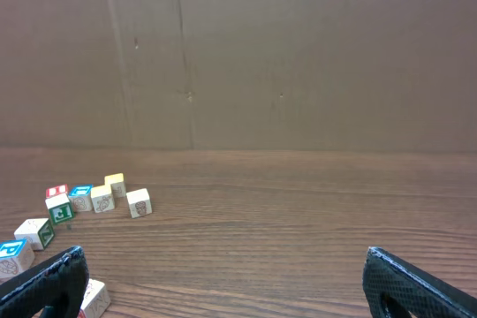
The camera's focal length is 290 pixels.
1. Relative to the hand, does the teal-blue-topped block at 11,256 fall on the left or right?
Left
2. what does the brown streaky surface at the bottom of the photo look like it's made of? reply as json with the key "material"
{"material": "wood"}
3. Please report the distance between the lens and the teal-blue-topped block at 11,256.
32.7 centimetres
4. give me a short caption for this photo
small blocks on a brown tabletop
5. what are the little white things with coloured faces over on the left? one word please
blocks
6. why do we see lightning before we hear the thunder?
light travels much faster than sound, so the flash reaches us first.
